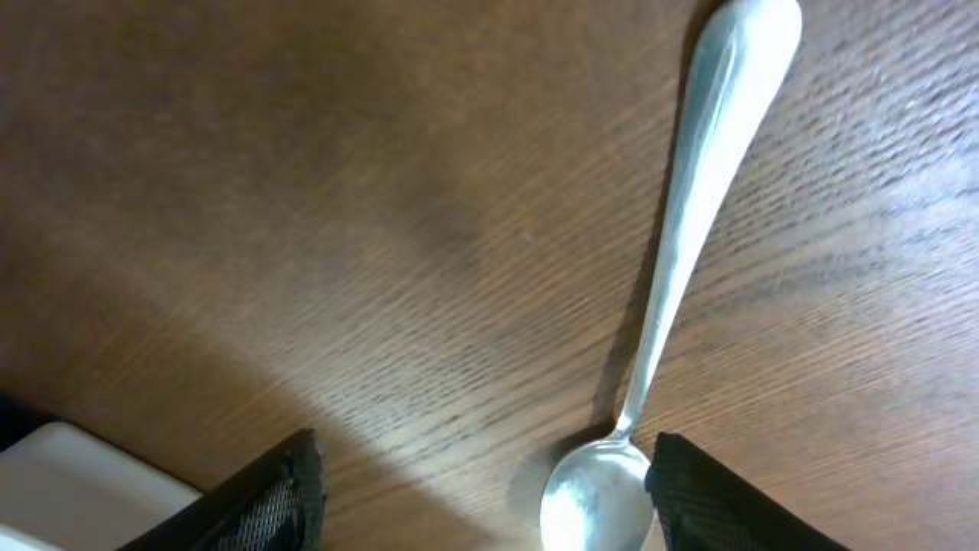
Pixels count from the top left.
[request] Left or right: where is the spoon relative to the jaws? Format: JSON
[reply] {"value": "right"}
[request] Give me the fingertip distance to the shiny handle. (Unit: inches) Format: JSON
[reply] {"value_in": 3.8}
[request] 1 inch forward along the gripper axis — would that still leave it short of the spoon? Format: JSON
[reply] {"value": true}
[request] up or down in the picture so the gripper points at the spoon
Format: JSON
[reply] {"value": "down"}
